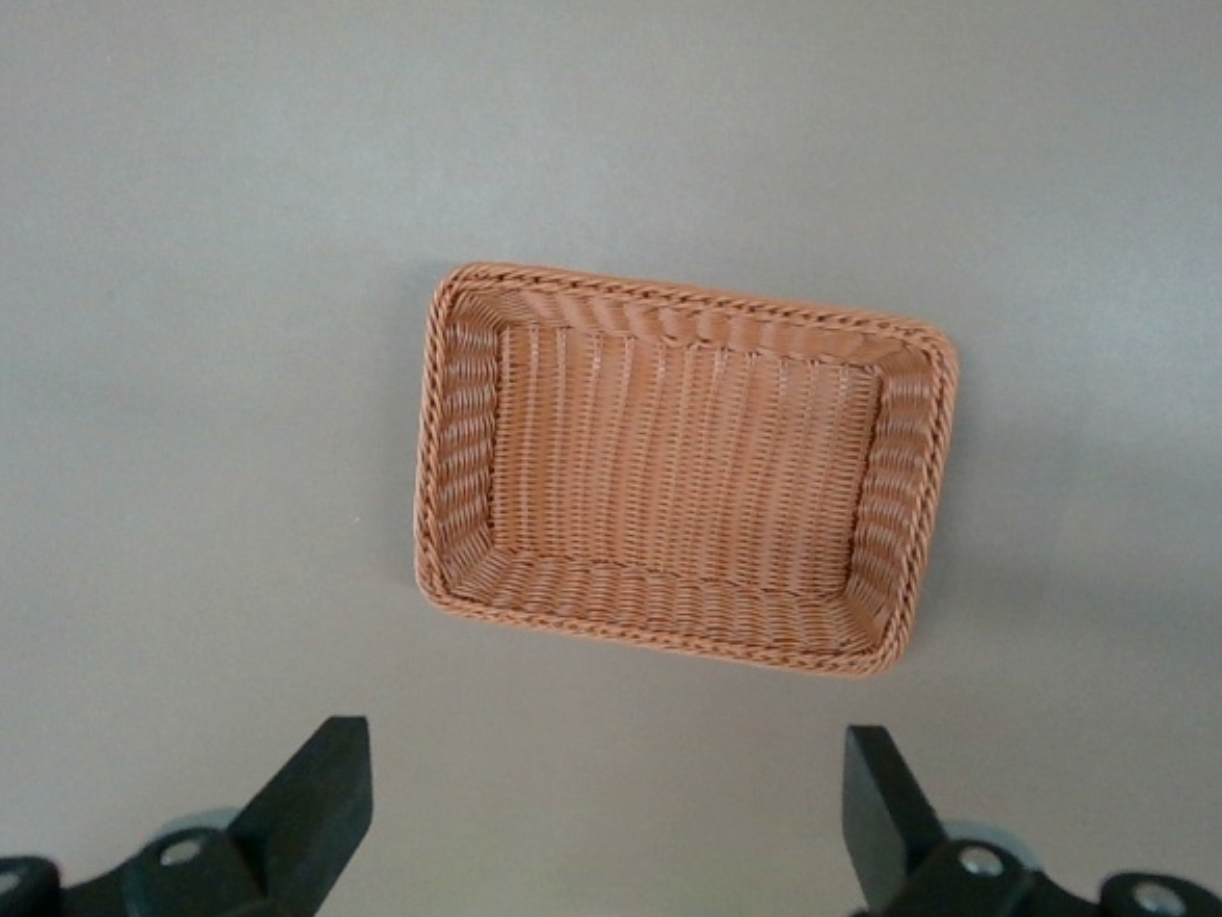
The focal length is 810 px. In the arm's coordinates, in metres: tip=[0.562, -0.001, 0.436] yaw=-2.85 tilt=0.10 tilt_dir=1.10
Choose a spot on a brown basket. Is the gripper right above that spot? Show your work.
Brown basket: at (674, 466)
Where the gripper would land: (687, 453)
Offset right in the image ≈ -0.009 m
Offset up in the image ≈ -0.010 m
Image right, in the arm's axes = (cos(yaw), sin(yaw)) = (cos(-2.85), sin(-2.85)) = (-0.958, -0.287)
Image up, in the arm's axes = (-sin(yaw), cos(yaw)) = (0.287, -0.958)
Move = offset right × image right + offset up × image up = -0.009 × (-0.958, -0.287) + (-0.010) × (0.287, -0.958) = (0.006, 0.012) m
New position = tip + move = (0.562, -0.001) + (0.006, 0.012) = (0.568, 0.011) m
Length of the move = √(0.006² + 0.012²) = 0.013 m
Lined up (within 0.02 m)? 0.013 < 0.02, so yes
